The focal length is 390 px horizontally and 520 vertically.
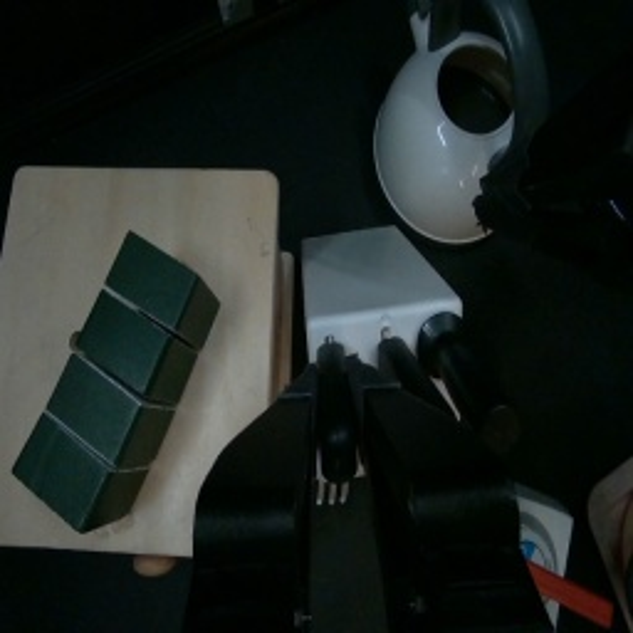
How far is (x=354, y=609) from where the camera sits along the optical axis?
27.3cm

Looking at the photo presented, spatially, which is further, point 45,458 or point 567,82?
point 567,82

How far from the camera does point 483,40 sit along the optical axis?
0.894 ft

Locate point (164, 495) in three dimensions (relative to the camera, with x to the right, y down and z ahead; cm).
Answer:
(-7.3, 6.3, 18.4)

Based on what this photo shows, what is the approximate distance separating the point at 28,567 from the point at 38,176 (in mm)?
222

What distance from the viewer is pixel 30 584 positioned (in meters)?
0.29

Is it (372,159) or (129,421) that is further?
(372,159)

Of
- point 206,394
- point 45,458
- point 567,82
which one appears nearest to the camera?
point 45,458

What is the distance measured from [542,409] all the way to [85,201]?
323mm

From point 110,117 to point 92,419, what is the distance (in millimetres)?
273

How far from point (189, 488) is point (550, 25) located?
406mm

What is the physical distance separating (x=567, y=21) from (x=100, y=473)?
1.444 ft

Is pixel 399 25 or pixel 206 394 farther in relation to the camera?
pixel 399 25

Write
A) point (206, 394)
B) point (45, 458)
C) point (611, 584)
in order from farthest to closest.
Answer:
point (611, 584) > point (206, 394) > point (45, 458)

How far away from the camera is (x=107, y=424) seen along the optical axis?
153 millimetres

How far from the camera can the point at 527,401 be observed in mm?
292

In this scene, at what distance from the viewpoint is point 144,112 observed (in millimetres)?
346

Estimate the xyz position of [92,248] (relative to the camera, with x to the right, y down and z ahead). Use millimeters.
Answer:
(-120, -29, 205)

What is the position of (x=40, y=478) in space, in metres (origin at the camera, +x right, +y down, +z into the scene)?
(-0.109, 0.047, 0.151)

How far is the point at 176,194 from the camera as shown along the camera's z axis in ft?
0.68

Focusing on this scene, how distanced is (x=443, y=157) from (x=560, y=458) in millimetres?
187

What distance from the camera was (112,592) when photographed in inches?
11.12

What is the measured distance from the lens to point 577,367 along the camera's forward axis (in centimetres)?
29.5
